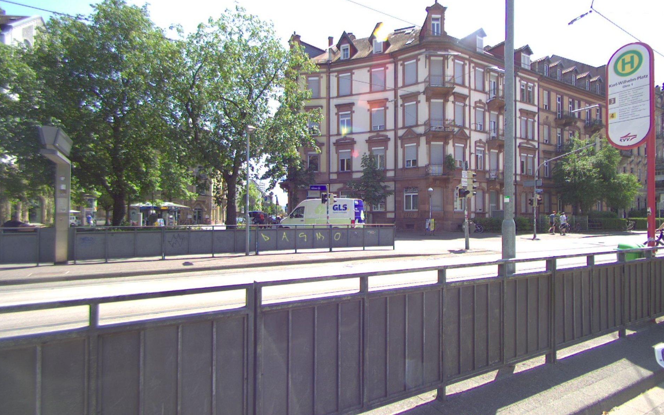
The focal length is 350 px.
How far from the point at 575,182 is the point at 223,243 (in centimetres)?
3440

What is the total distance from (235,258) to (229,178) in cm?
1138

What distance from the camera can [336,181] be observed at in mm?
34110

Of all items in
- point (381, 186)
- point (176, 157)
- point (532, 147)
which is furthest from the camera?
point (532, 147)

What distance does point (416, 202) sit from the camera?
1195 inches

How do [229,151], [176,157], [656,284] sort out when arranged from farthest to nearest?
[229,151], [176,157], [656,284]

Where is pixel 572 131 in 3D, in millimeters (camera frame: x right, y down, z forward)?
(24784, -7458, 35278)

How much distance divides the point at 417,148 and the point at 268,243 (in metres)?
21.7

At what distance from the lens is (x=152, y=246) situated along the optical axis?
10281 mm

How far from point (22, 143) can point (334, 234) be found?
1324cm

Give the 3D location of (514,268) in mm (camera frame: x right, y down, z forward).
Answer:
(4901, 1570, 9191)

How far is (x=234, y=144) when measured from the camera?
56.3 feet

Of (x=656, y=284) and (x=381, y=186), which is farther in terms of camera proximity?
(x=381, y=186)

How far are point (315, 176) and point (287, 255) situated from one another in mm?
23982

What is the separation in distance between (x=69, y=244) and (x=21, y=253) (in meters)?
0.99

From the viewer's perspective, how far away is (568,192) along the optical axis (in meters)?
33.4

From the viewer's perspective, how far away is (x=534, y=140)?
120 ft

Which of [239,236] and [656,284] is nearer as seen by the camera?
[656,284]

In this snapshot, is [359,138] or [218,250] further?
[359,138]

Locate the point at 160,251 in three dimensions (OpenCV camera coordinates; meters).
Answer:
(-5.11, 1.25, 10.36)

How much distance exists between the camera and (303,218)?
2246 cm

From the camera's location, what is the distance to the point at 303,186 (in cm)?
3101

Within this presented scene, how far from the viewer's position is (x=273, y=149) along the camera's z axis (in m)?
19.7
